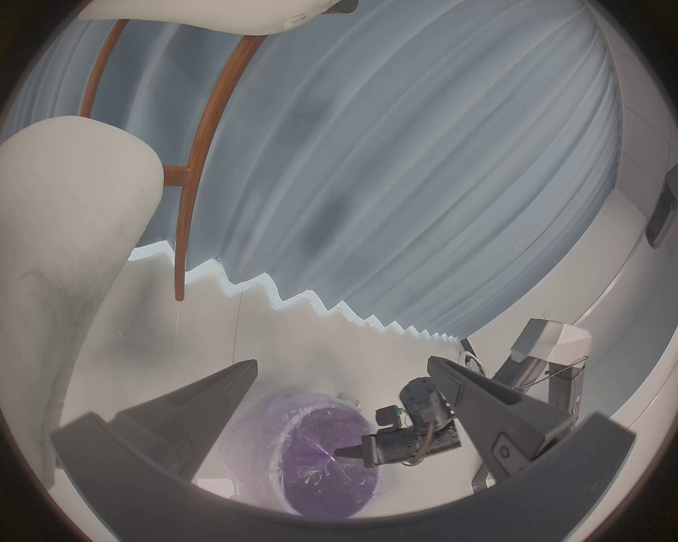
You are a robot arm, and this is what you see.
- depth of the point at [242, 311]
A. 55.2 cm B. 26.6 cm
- A
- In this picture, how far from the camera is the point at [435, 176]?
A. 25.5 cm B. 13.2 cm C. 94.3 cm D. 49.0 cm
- D
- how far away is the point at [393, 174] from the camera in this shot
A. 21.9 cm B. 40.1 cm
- B
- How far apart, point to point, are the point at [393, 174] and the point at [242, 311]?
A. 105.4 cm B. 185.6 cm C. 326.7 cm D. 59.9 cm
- D
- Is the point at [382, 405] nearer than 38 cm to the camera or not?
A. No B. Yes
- A
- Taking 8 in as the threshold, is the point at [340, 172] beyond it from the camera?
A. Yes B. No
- A
